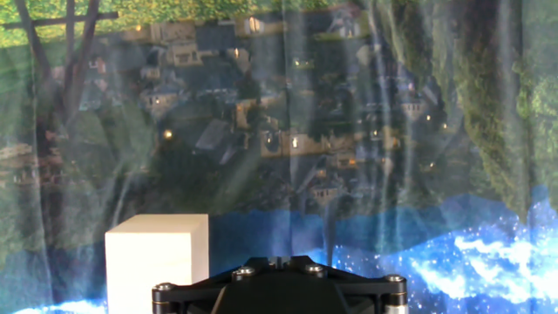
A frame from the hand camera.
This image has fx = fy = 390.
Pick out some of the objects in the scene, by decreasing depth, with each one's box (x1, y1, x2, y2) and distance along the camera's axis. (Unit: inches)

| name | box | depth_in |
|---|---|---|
| printed fabric curtain | [0, 0, 558, 313] | 12.7 |
| white block | [105, 215, 209, 314] | 10.9 |

